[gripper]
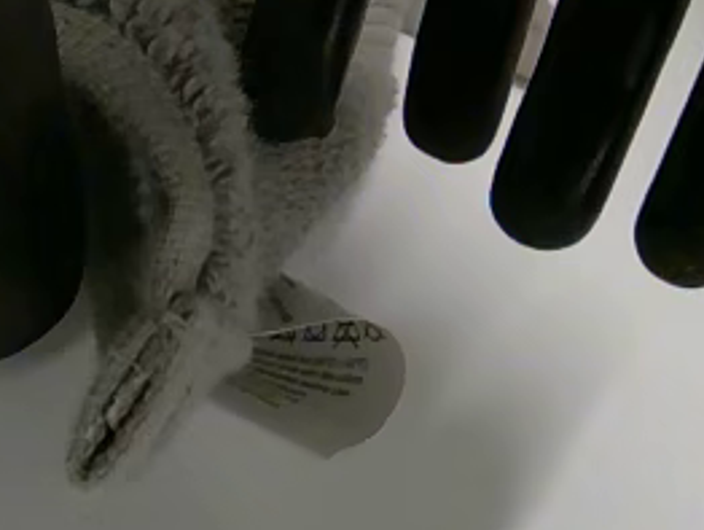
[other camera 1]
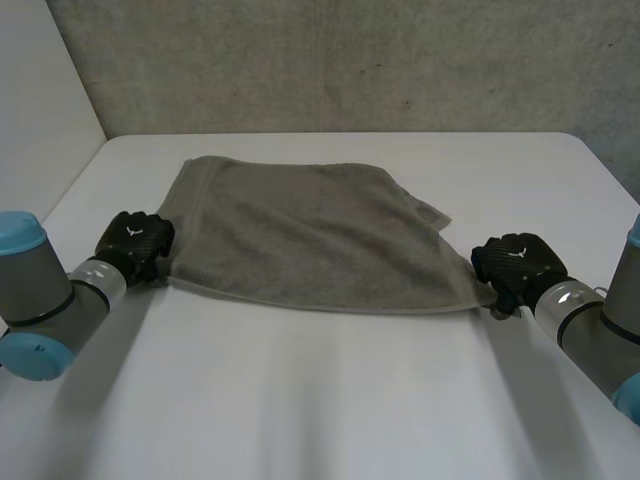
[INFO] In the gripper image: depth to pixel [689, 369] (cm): 25
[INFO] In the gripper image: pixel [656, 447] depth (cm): 22
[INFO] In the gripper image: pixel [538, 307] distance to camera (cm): 24
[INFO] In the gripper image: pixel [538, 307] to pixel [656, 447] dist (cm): 4
